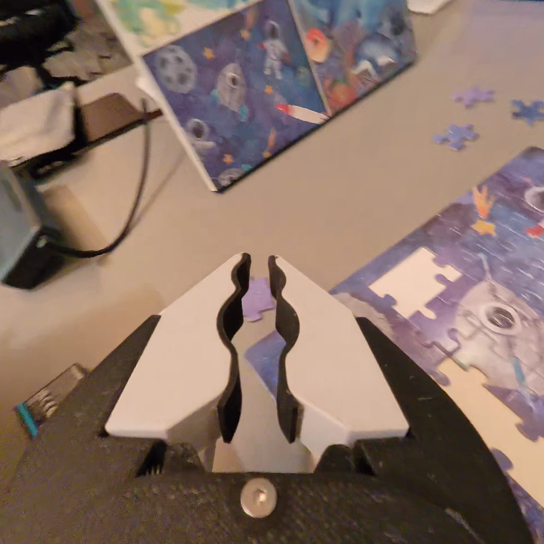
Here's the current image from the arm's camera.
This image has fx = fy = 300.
The space jigsaw puzzle at 513,320 to pixel 196,340, how far? Measure in cm.
~19.2 cm

Depth check: which is nearer the camera, the space jigsaw puzzle at 513,320 or pixel 196,107?
The space jigsaw puzzle at 513,320 is nearer the lens.

Estimate the distance that separates pixel 281,191 and pixel 253,340. Measure in cm.
Looks like 14.3 cm.

Quick check: how far is pixel 455,256 from pixel 142,244? Measure in cm.
Somewhere around 24.0 cm.

How much distance separates the camera from pixel 281,191? Measure in cm.
It's about 27.6 cm away.

Now find how far pixel 196,107 is from pixel 496,1. Measure in cm.
Best guess: 48.0 cm.

